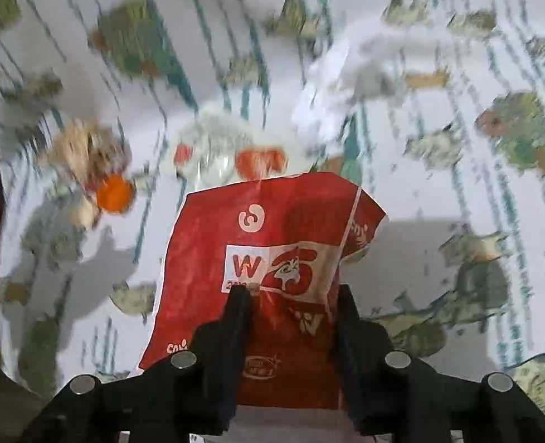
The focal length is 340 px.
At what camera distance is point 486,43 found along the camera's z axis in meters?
0.22

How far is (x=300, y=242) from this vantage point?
0.12 m

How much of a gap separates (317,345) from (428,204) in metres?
0.13

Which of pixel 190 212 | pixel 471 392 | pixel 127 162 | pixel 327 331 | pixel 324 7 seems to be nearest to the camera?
pixel 471 392

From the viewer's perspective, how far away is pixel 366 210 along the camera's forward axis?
4.88 inches

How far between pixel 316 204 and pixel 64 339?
0.23 m

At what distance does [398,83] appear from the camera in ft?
0.77

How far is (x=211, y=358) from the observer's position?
0.273 ft

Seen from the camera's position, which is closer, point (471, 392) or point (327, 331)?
point (471, 392)

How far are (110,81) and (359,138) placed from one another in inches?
8.14

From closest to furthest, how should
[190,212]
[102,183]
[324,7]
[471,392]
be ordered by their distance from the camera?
[471,392], [190,212], [324,7], [102,183]

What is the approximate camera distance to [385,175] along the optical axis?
20.9 cm

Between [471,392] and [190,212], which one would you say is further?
[190,212]

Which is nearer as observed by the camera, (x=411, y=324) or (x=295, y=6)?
(x=411, y=324)

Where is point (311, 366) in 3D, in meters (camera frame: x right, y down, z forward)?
(0.012, 0.046, 0.101)

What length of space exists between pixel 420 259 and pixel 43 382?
0.974 ft

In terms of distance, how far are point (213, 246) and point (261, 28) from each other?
169 mm

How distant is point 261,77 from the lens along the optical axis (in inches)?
10.32

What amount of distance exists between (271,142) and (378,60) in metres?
0.11

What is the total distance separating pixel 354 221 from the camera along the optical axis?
0.12m

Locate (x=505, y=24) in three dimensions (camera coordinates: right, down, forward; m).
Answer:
(0.204, -0.173, 0.213)

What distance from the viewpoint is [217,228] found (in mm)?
149

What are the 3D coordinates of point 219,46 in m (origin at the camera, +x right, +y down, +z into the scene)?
(-0.041, -0.131, 0.233)
